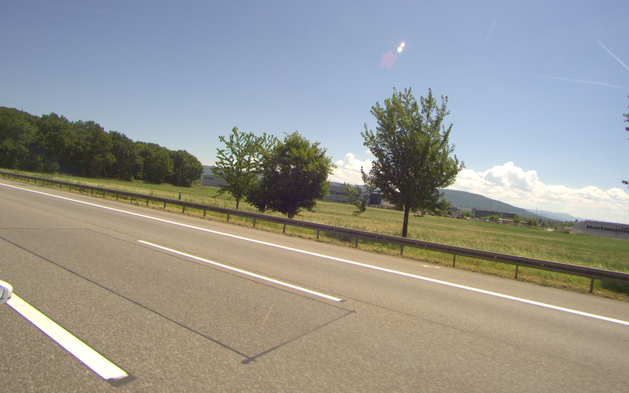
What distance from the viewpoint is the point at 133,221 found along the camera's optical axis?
12.8 meters

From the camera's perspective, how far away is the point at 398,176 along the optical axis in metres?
18.6

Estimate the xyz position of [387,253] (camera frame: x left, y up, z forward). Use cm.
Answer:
(-279, -182, 1271)

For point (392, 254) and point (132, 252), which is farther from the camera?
point (392, 254)

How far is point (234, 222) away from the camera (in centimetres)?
1867

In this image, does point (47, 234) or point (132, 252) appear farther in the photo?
point (47, 234)

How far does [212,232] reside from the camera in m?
12.9

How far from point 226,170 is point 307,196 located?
6930 millimetres

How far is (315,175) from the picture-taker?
844 inches

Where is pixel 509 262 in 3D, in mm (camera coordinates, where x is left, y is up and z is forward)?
(-6519, -1852, 10859)

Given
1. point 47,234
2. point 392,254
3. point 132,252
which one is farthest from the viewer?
point 392,254

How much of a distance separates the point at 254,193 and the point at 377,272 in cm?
1662

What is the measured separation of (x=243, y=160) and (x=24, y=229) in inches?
673

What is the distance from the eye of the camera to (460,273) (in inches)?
398

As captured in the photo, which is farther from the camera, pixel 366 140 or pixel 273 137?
pixel 273 137

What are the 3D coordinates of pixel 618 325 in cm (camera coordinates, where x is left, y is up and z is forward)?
(-582, -222, 622)

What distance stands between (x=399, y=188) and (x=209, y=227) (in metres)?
9.92

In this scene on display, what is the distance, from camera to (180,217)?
56.2 feet

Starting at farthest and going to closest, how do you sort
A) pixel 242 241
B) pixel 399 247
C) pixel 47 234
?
pixel 399 247 → pixel 242 241 → pixel 47 234

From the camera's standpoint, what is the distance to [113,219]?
12.4 meters

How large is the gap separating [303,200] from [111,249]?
16951 millimetres

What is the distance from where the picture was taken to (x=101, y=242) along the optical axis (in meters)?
7.71

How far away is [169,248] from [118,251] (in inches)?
48.5
